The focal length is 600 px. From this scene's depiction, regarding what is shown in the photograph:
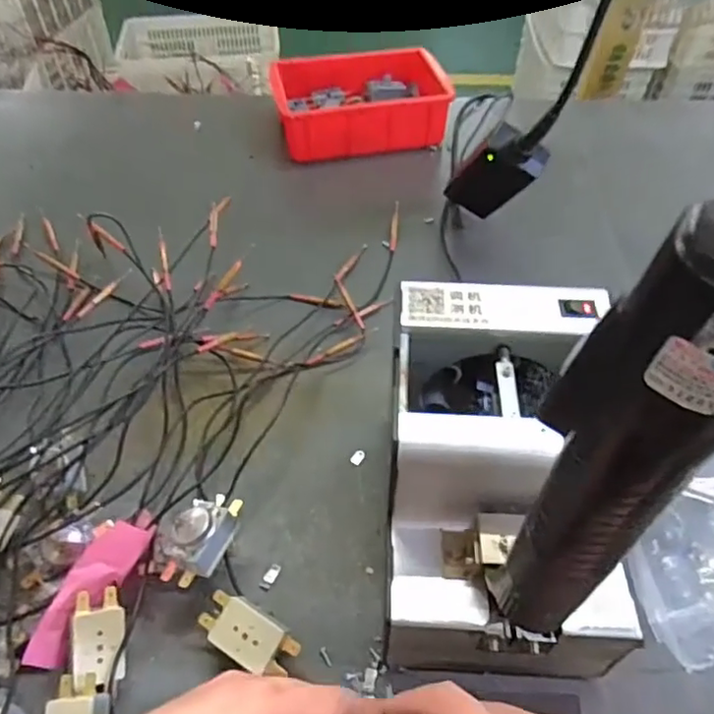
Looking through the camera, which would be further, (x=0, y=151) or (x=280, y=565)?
(x=0, y=151)

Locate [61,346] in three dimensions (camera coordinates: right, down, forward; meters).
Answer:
(-0.255, -0.009, 0.515)

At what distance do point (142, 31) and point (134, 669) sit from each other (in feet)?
7.228

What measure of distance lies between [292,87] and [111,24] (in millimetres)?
1805

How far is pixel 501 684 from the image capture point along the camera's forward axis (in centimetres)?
34.8

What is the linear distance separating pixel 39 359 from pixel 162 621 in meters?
0.251

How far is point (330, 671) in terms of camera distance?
350mm

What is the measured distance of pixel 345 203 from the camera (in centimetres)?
68.7

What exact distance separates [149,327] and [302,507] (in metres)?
0.187

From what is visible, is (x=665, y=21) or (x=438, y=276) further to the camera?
(x=665, y=21)

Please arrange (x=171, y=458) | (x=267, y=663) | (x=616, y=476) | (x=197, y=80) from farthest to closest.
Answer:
(x=197, y=80) → (x=171, y=458) → (x=267, y=663) → (x=616, y=476)

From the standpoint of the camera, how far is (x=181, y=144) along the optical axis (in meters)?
0.741

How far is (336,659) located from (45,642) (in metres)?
0.164

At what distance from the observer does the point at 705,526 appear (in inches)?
15.77

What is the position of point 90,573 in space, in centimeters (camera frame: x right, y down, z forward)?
(-15.6, 12.7, 35.0)

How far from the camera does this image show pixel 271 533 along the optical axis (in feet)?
1.341

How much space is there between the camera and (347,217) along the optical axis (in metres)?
0.673

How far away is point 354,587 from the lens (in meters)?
0.387

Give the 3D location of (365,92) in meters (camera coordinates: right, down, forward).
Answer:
(0.011, -0.333, 0.754)

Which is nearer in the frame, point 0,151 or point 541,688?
point 541,688

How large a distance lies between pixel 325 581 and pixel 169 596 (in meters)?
0.100

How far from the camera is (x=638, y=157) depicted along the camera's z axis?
0.797 meters

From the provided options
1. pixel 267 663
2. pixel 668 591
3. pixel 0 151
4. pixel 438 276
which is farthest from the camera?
pixel 0 151
